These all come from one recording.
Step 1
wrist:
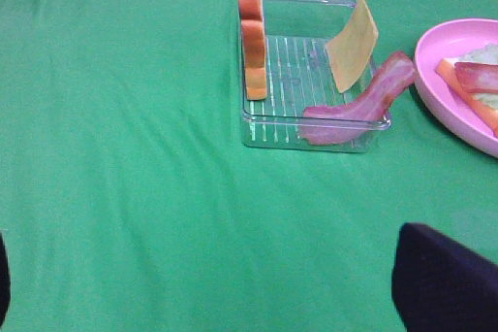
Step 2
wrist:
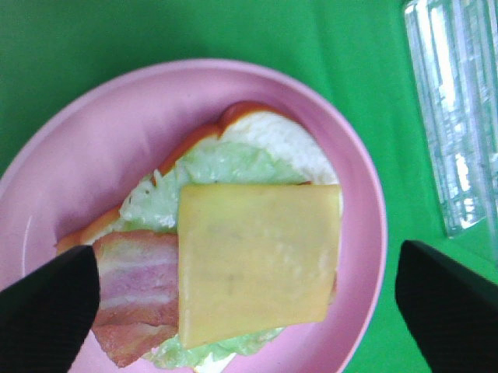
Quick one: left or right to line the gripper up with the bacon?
left
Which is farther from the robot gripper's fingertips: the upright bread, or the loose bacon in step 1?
loose bacon
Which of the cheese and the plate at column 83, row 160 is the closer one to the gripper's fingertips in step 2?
cheese
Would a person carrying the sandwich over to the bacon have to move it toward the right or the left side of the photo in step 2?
left
